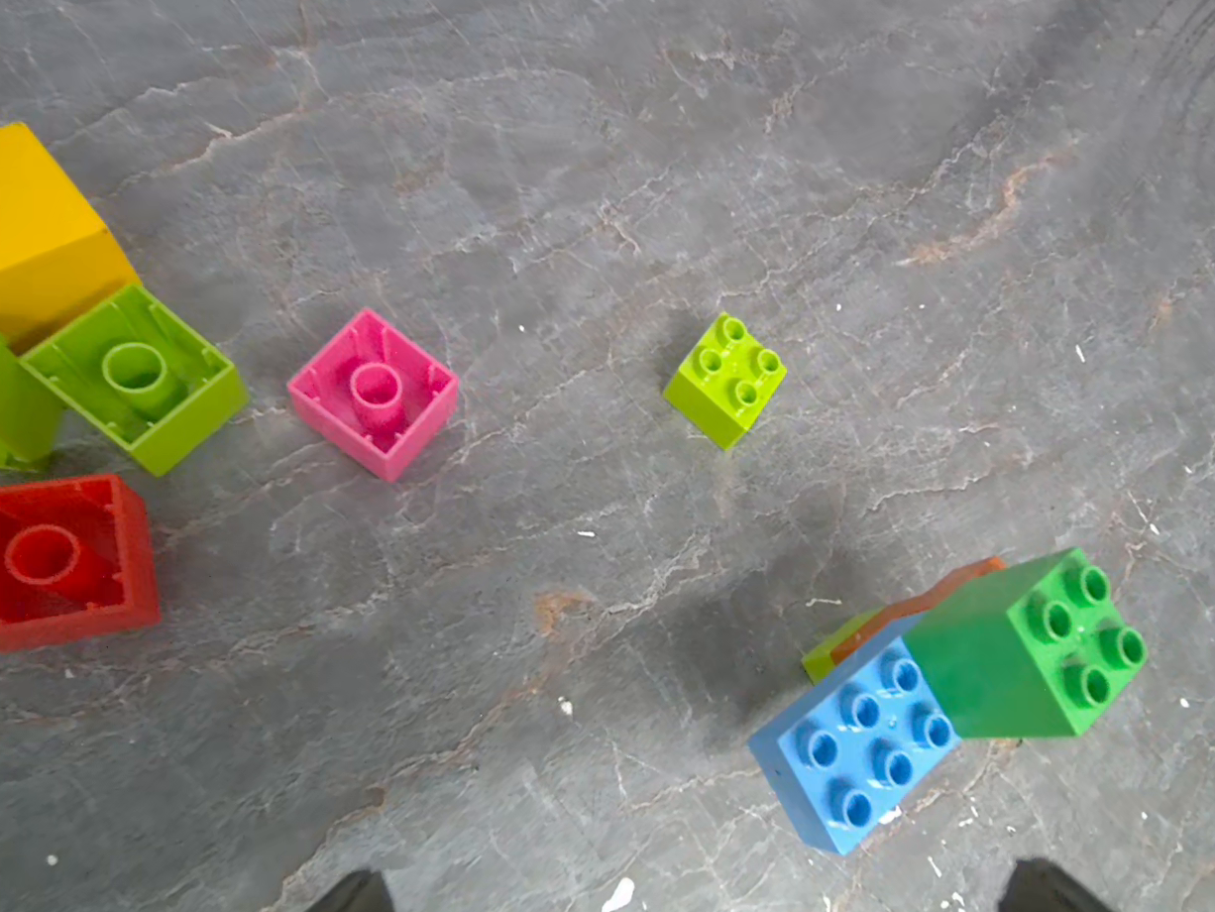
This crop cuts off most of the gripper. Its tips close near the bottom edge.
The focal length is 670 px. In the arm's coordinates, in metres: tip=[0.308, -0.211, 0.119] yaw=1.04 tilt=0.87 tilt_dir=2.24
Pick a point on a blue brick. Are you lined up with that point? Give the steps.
Blue brick: at (847, 750)
Going straight down, the gripper lands at: (538, 840)
Error right in the image ≈ 0.066 m
Error up in the image ≈ 0.022 m
Image right, in the arm's axes = (cos(yaw), sin(yaw)) = (cos(1.04), sin(1.04)) = (0.506, 0.862)
Image up, in the arm's axes = (-sin(yaw), cos(yaw)) = (-0.862, 0.506)
Move = error right × image right + error up × image up = 0.066 × (0.506, 0.862) + 0.022 × (-0.862, 0.506) = (0.014, 0.068) m
New position = tip + move = (0.308, -0.211) + (0.014, 0.068) = (0.322, -0.143) m
Length of the move = √(0.014² + 0.068²) = 0.069 m
Lined up (within 0.02 m)? 0.069 ≥ 0.02, so no
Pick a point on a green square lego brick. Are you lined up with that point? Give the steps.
Green square lego brick: at (134, 371)
Going straight down, the gripper lands at: (538, 840)
Error right in the image ≈ -0.116 m
Error up in the image ≈ 0.111 m
Image right, in the arm's axes = (cos(yaw), sin(yaw)) = (cos(1.04), sin(1.04)) = (0.506, 0.862)
Image up, in the arm's axes = (-sin(yaw), cos(yaw)) = (-0.862, 0.506)
Move = error right × image right + error up × image up = -0.116 × (0.506, 0.862) + 0.111 × (-0.862, 0.506) = (-0.154, -0.044) m
New position = tip + move = (0.308, -0.211) + (-0.154, -0.044) = (0.154, -0.255) m
Length of the move = √((-0.154)² + (-0.044)²) = 0.160 m
Lined up (within 0.02 m)? 0.160 ≥ 0.02, so no
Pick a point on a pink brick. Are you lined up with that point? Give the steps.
Pink brick: at (378, 396)
Going straight down, the gripper lands at: (538, 840)
Error right in the image ≈ -0.058 m
Error up in the image ≈ 0.117 m
Image right, in the arm's axes = (cos(yaw), sin(yaw)) = (cos(1.04), sin(1.04)) = (0.506, 0.862)
Image up, in the arm's axes = (-sin(yaw), cos(yaw)) = (-0.862, 0.506)
Move = error right × image right + error up × image up = -0.058 × (0.506, 0.862) + 0.117 × (-0.862, 0.506) = (-0.130, 0.009) m
New position = tip + move = (0.308, -0.211) + (-0.130, 0.009) = (0.178, -0.202) m
Length of the move = √((-0.130)² + 0.009²) = 0.130 m
Lined up (within 0.02 m)? 0.130 ≥ 0.02, so no
